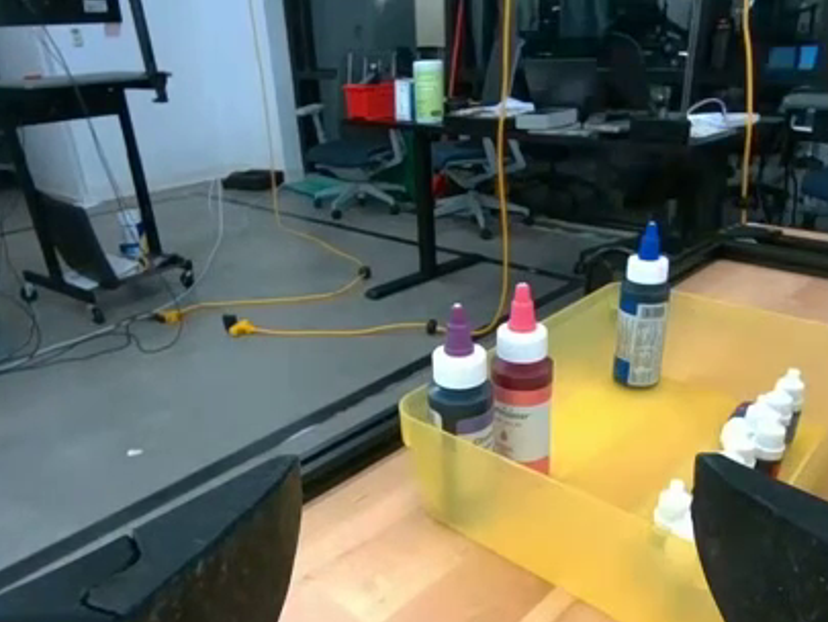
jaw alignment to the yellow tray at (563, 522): Right: 4.6cm; down: 11.2cm
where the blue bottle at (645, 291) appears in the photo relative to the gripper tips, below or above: Above
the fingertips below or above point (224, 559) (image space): Above
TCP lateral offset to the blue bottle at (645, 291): Right: 13.2cm
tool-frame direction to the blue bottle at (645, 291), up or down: Down
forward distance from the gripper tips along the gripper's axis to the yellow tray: 16.4cm
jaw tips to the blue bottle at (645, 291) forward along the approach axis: 35.8cm
